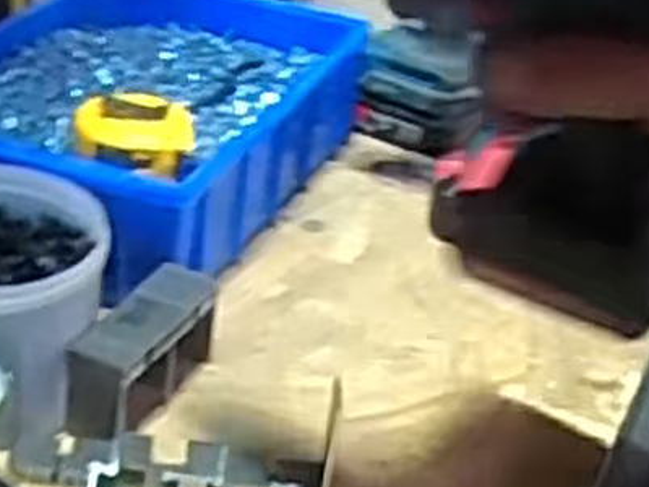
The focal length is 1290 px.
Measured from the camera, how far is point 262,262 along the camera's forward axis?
2.510 ft

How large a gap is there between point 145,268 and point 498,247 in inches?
8.63

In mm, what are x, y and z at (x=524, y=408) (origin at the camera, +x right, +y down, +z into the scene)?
(99, 83, 663)

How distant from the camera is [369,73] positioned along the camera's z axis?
35.68 inches

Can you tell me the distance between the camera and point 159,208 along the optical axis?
2.116 ft

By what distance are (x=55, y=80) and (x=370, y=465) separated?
344 mm

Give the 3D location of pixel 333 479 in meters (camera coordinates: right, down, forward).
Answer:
(0.004, 0.107, 0.590)

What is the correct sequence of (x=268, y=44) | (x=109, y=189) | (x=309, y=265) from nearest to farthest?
1. (x=109, y=189)
2. (x=309, y=265)
3. (x=268, y=44)

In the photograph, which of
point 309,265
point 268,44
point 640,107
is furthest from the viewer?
point 268,44

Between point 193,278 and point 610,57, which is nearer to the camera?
point 610,57

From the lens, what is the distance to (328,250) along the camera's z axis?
782 millimetres

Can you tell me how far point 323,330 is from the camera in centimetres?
70.3

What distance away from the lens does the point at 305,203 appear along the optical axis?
0.83m

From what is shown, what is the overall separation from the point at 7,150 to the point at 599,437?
329 millimetres

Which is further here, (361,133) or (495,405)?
(361,133)

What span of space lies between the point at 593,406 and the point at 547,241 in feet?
0.63

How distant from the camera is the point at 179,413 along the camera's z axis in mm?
612

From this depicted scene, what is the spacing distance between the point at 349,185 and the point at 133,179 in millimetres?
246

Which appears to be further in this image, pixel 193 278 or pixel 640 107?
pixel 193 278

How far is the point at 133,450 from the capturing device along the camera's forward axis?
56.0 centimetres

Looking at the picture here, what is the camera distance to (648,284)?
1.634ft

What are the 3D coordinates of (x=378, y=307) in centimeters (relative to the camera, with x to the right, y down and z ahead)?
(2.9, 3.6, 73.0)

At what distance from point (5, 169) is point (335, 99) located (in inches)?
13.37
